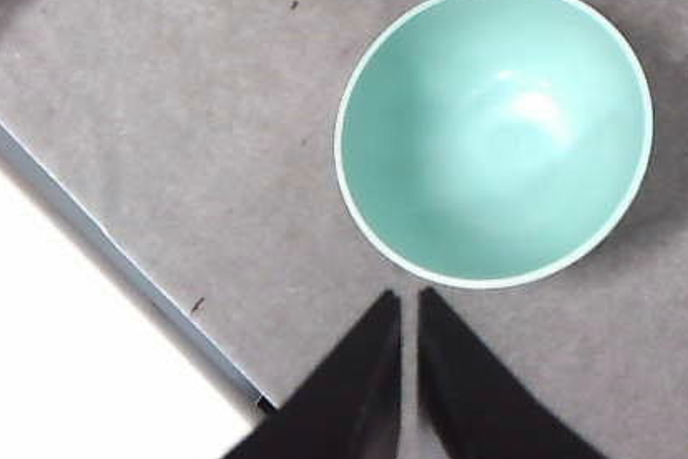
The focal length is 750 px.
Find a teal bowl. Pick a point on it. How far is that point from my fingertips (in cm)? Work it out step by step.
Where the fingertips would meet: pixel (411, 314), depth ≈ 12.3 cm
Teal bowl: pixel (496, 133), depth ≈ 33.5 cm
Ahead = object depth - fingertip depth = 33.5 - 12.3 = 21.2 cm
Right of the fingertips ≈ 4.0 cm
Down from the fingertips ≈ -3.0 cm
Distance = √(ahead² + right² + down²) = √(21.2² + 4.0² + (-3.0)²) = 21.8 cm
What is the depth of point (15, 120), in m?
0.433
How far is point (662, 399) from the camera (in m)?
0.281
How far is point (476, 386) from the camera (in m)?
0.088
